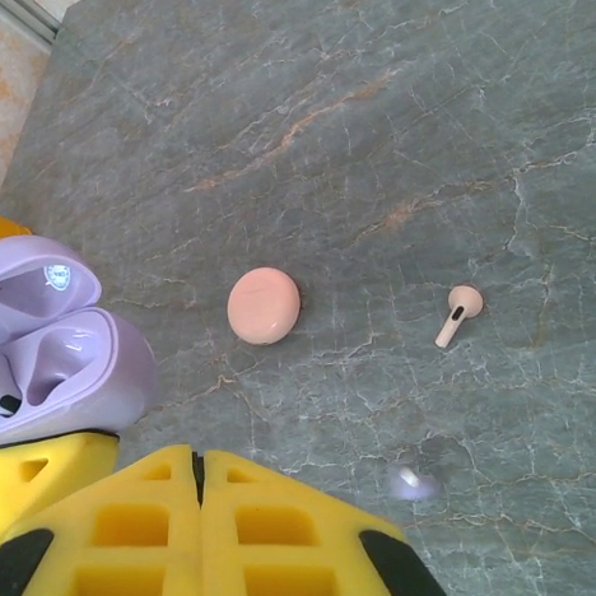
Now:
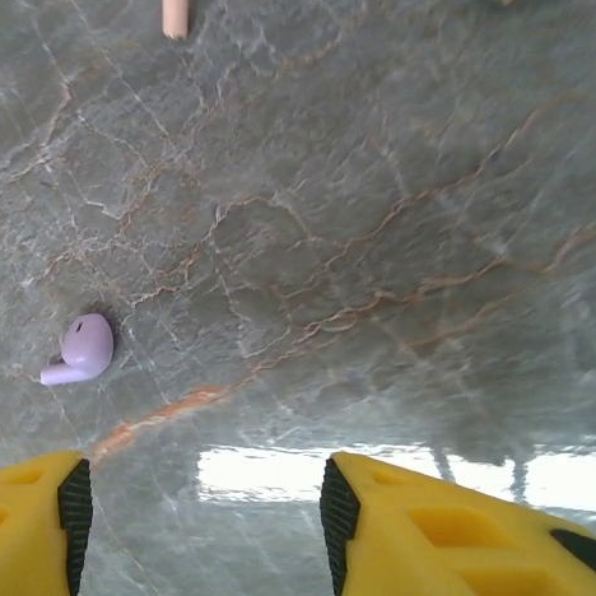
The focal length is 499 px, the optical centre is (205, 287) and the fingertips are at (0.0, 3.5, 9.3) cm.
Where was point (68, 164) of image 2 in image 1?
[355, 372]
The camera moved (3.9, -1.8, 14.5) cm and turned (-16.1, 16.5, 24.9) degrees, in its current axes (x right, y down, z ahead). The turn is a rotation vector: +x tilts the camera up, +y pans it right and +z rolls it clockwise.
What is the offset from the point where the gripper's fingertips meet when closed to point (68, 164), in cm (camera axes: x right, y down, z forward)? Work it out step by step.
Match in image 1: (355, 372)
Lens distortion: small
Corrected for the turn = (355, 372) rotated by (16.1, -16.5, -24.9) degrees = (202, 195)
Parallax in x = 202 - 68 = 134 px
Pixels from centre = 202 - 205 = -3 px
Depth = (focal length × move right - pixels from centre × move ahead) / parallax = (499 × 3.9 - (-3) × 14.5) / 134 = (1946.1 - (-43.5)) / 134 = 1989.6 / 134 = 14.8 cm
Right of the camera = (x - centre x) × depth / focal length = (68 - 205) × 14.8 / 499 = -4.1 cm
Down from the camera = (y - centre y) × depth / focal length = (164 - 287) × 14.8 / 499 = -3.6 cm
Offset = (right, down, depth) - fingertips = (-4.1, -3.6, 14.8) - (0.0, 3.5, 9.3) = (-4.1, -7.1, 5.5) cm
Would the fingertips close on that exact spot? no
